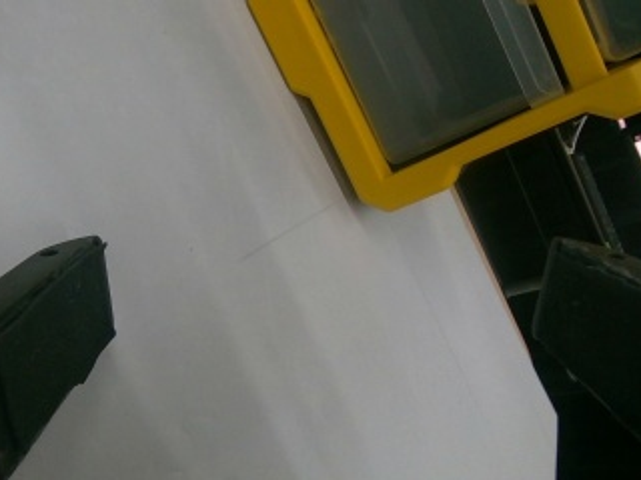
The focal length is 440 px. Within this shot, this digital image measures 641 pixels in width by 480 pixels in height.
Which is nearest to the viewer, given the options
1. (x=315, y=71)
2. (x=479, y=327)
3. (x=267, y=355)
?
(x=267, y=355)

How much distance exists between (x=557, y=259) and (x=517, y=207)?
1.66 m

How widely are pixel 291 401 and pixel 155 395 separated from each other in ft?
0.18

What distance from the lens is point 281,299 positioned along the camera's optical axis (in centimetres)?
16.6

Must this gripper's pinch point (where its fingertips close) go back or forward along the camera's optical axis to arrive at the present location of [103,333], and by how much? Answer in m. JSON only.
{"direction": "back", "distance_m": 0.036}

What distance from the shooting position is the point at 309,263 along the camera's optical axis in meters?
0.19

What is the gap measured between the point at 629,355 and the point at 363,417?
0.13m

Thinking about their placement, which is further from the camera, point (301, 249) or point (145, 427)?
point (301, 249)

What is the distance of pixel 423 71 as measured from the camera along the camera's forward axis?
0.659 ft

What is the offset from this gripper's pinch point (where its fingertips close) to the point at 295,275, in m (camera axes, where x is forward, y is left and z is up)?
(0.065, 0.010, -0.008)

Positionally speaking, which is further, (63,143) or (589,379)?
(63,143)

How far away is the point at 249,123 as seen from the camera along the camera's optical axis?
18.6 centimetres

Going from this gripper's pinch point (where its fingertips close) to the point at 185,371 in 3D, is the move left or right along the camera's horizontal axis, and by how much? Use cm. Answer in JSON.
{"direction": "left", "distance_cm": 3.8}

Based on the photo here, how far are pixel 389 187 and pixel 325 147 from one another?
0.140 ft

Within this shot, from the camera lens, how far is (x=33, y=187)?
103mm

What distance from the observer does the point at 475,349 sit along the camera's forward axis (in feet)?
1.04

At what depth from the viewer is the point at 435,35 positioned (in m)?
0.19

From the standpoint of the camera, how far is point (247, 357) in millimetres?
142

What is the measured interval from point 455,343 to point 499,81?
0.550 ft

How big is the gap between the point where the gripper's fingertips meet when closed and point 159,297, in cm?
4.8

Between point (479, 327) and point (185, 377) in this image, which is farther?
point (479, 327)

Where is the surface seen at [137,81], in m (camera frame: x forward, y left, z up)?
(0.142, 0.062, 0.054)

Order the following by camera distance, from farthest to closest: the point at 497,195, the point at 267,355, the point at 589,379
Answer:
1. the point at 497,195
2. the point at 267,355
3. the point at 589,379

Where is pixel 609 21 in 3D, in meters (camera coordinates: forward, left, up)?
(0.171, -0.107, 0.082)

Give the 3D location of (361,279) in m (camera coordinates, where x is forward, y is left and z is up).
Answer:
(0.219, -0.020, -0.019)

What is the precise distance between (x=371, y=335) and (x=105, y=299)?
6.00 inches

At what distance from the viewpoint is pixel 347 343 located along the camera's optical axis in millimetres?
191
